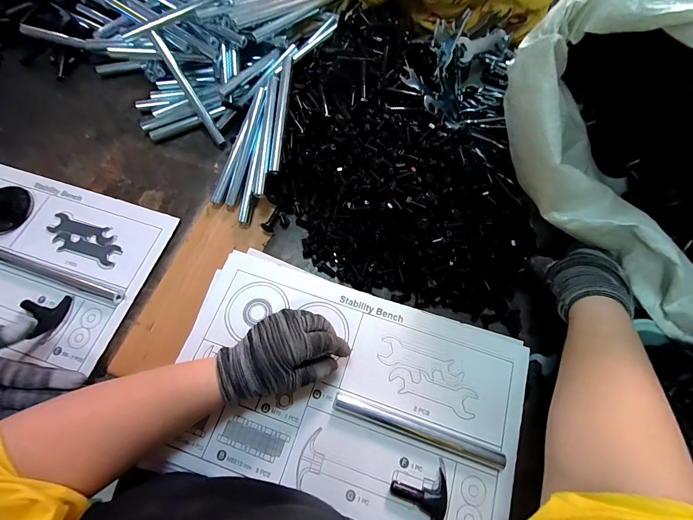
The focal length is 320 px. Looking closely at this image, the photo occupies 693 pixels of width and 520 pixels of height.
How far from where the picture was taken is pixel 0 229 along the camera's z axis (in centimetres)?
43.9

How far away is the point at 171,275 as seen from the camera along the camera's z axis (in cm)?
41.3

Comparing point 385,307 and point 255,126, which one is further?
point 255,126

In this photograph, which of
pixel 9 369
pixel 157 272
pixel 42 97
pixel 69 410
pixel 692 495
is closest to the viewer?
pixel 692 495

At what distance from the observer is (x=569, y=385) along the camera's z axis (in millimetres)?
278

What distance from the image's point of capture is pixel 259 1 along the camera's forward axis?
492mm

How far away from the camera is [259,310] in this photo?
0.374m

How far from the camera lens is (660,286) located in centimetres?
34.7

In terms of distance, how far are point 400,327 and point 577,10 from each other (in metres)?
0.338

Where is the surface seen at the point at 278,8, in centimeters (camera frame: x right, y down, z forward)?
(-10.7, -39.5, 50.2)

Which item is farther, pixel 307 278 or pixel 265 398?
pixel 307 278

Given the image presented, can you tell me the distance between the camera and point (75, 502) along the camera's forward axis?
0.790ft

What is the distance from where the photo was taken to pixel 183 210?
0.452 metres

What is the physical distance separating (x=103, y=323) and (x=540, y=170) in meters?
0.531

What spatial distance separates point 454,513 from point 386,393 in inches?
4.83

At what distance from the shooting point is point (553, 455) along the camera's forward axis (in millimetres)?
249

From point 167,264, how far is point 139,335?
94 millimetres

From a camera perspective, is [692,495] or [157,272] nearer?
[692,495]

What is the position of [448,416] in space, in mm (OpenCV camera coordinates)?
(107, 165, 335)

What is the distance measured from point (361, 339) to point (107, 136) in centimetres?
49.9

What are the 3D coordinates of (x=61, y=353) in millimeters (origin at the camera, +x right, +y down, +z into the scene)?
(-336, 111, 375)

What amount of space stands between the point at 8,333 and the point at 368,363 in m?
0.383

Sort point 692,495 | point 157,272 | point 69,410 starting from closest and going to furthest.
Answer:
point 692,495 → point 69,410 → point 157,272
